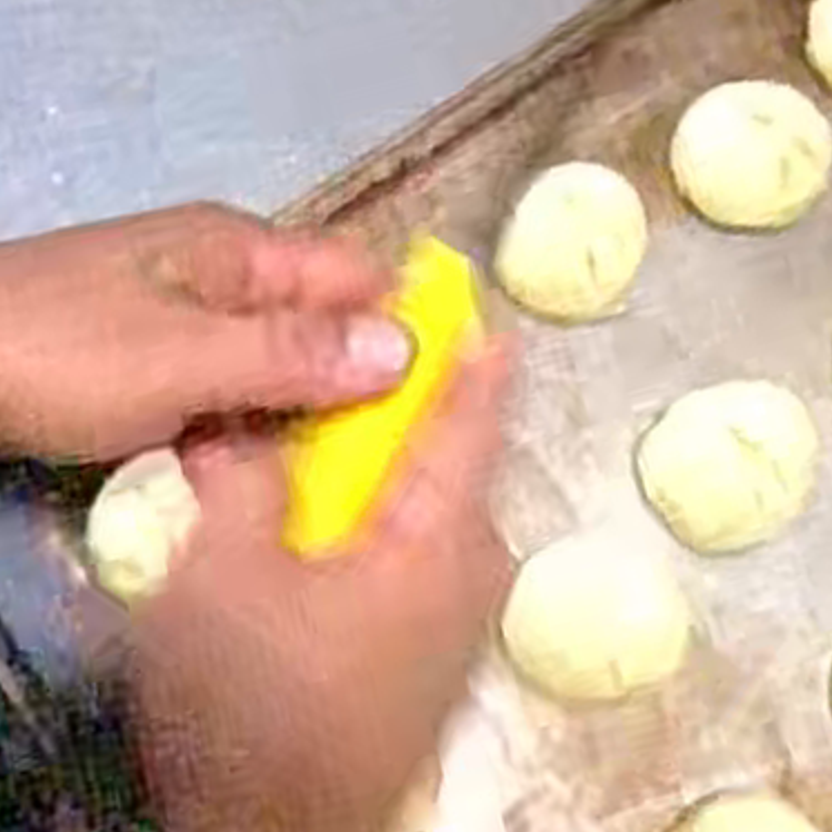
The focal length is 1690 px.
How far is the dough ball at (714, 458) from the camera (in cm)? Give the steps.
Opposite edges: (633, 465), (819, 465)
Real size ≈ 6.1 cm
Apparent size = 819 - 633 = 186 px
Depth = focal length · real size / apparent size = 1690 · 6.1 / 186 = 55.4 cm
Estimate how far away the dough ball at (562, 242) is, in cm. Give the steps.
Opposite edges: (570, 161), (570, 325)
Real size ≈ 5.6 cm
Apparent size = 325 - 161 = 164 px
Depth = focal length · real size / apparent size = 1690 · 5.6 / 164 = 57.7 cm
